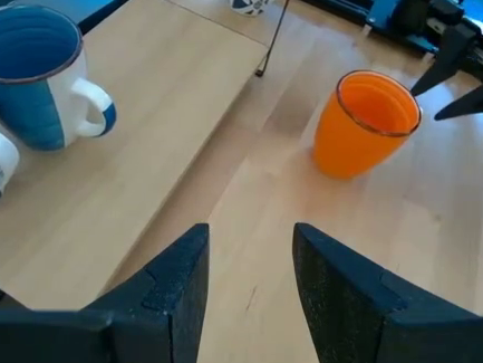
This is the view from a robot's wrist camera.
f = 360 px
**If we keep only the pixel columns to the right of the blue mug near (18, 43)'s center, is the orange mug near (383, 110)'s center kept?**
yes

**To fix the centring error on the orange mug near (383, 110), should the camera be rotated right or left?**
right

